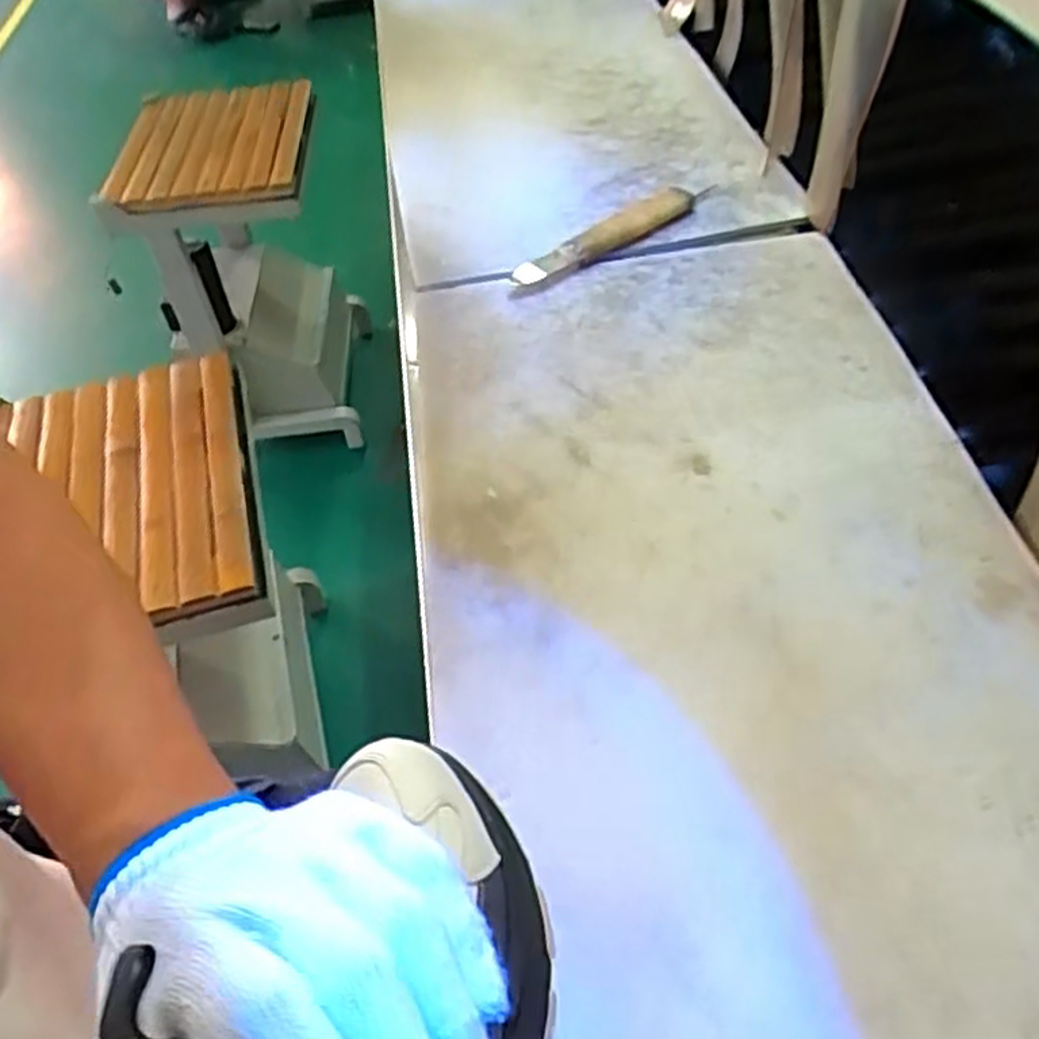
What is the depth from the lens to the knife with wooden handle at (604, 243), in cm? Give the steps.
Edges: (518, 285), (689, 192)
Actual span parallel to the image plane ≈ 13.9 cm
Span in the image = √((689 - 518)² + (285 - 192)²) = 195 px
Focal length ≈ 890 px
Depth = focal length × actual span / span in the image = 890 × 13.9 / 195 = 63.4 cm
